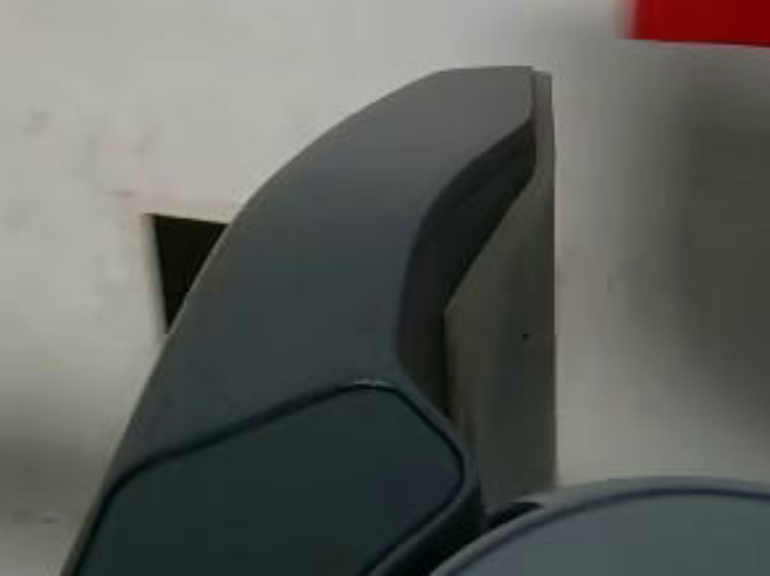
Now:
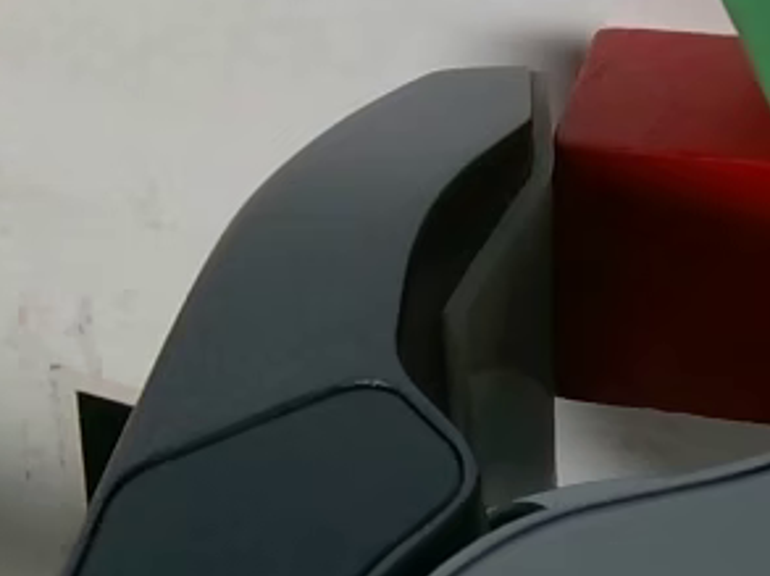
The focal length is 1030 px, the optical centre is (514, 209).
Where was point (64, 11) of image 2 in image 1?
out of view
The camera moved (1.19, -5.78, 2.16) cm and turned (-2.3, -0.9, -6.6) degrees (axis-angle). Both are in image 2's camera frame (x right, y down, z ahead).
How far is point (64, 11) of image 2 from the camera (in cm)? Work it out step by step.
In image 1: out of view, so can't triangulate
Depth ≈ 17.2 cm
